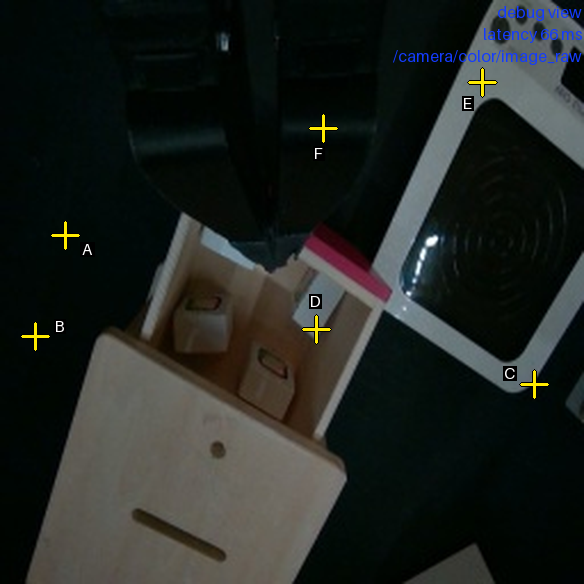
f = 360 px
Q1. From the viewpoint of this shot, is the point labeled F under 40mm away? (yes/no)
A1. No

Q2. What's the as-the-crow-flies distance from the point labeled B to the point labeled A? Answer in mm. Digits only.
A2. 69

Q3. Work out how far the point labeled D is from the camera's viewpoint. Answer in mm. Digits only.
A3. 246

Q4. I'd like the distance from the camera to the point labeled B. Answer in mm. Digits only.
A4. 277

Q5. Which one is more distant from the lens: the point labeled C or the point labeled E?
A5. point labeled C

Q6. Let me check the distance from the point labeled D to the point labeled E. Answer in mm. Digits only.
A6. 153

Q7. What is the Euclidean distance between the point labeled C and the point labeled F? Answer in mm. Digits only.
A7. 301

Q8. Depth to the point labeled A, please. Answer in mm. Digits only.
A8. 259

